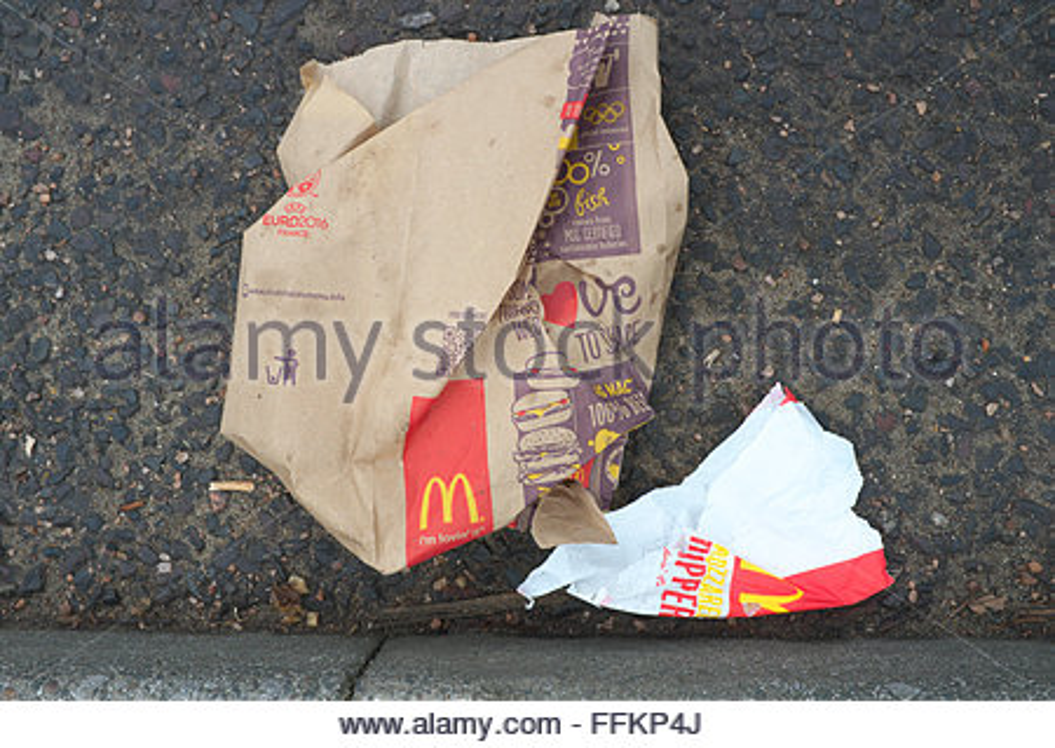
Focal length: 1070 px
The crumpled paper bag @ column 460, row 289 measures 21 cm across.
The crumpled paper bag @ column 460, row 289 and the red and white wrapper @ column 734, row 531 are 20 cm apart.
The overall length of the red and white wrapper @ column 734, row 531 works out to 19 cm.
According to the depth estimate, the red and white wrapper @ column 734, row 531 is 59 cm from the camera.
